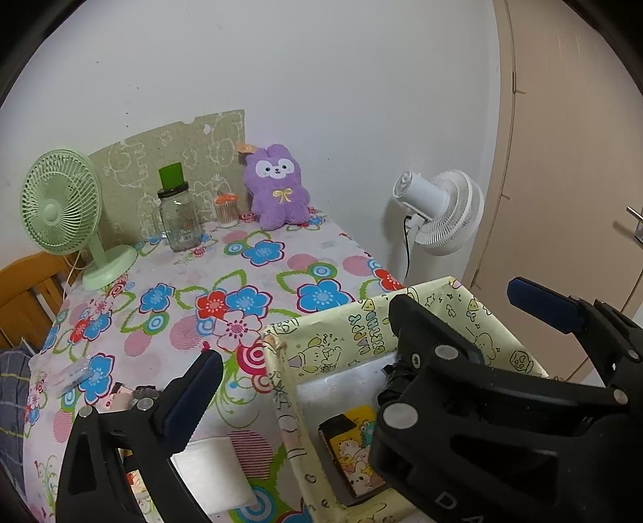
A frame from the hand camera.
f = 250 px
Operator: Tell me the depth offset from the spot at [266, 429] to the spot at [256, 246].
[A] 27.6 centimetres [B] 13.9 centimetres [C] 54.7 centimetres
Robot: [A]
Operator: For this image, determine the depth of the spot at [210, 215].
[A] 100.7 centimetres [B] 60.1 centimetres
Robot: [B]
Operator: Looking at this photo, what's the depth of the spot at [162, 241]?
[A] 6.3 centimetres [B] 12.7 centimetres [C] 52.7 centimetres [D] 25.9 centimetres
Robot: [C]
